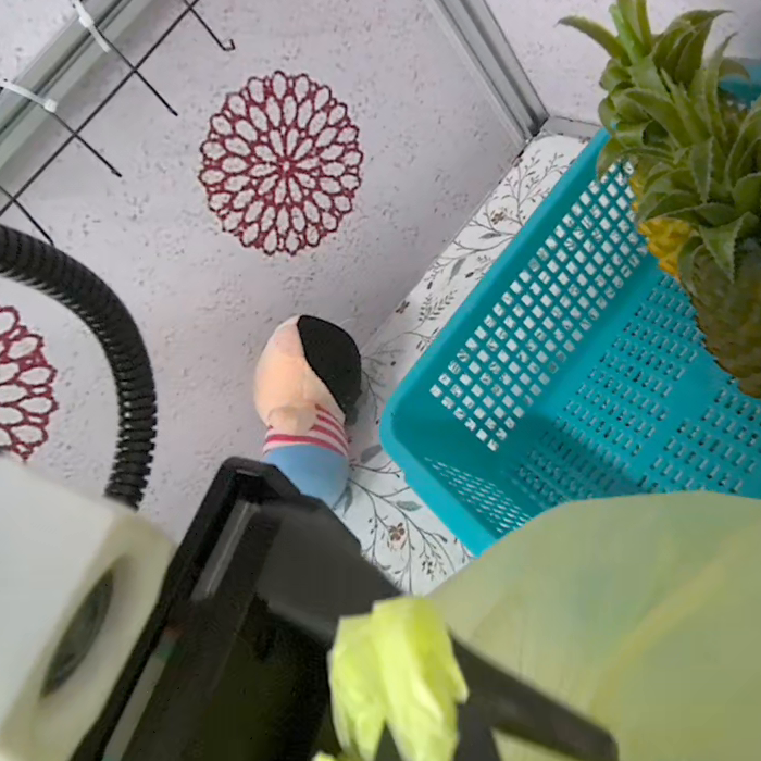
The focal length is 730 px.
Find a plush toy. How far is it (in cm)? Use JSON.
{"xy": [306, 390], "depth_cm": 64.7}
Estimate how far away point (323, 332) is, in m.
0.674
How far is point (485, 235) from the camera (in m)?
0.763
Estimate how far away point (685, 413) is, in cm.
51.6
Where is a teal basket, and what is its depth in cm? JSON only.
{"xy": [566, 395], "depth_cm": 58.0}
